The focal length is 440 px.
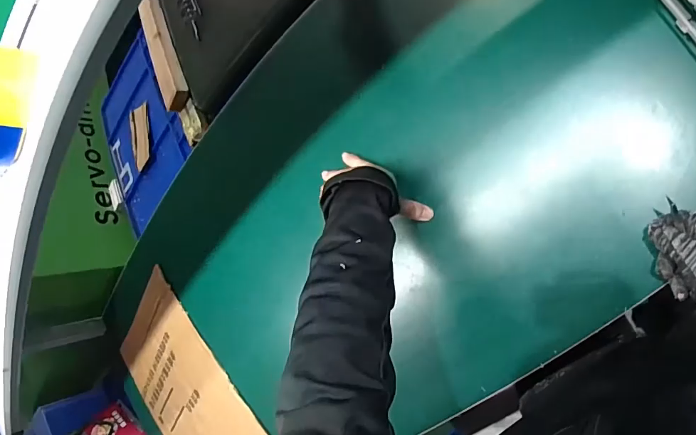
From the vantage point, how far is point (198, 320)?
751mm

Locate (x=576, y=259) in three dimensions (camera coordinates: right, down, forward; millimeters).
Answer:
(242, 42, 418)

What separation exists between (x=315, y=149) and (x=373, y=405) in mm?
377

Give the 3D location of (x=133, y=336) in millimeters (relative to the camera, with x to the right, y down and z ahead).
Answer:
(-506, 249, 888)

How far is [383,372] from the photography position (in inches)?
13.60

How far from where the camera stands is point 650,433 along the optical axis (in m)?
0.22

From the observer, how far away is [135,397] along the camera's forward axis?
3.151ft

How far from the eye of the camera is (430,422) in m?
0.51

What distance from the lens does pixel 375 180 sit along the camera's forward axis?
1.394 ft

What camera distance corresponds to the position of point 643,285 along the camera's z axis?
374mm

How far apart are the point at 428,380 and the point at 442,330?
0.228ft

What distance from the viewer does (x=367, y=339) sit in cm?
34.2

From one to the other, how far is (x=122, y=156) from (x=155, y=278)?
1.419ft

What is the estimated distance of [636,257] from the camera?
382 mm

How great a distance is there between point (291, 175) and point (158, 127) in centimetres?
51.8

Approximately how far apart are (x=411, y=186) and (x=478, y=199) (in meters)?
0.09

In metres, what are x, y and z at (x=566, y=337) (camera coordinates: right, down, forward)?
(0.235, 0.131, 0.419)
